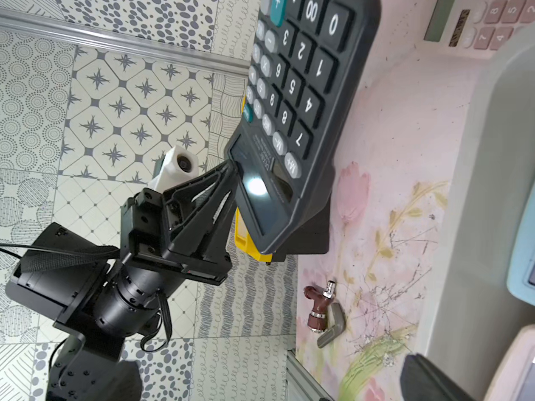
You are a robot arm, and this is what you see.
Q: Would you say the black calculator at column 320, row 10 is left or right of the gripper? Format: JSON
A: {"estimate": "right"}
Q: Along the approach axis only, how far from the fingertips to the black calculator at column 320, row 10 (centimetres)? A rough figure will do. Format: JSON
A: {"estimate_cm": 9}
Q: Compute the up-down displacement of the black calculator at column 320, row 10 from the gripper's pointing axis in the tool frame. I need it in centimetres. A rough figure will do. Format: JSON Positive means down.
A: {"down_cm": -11}
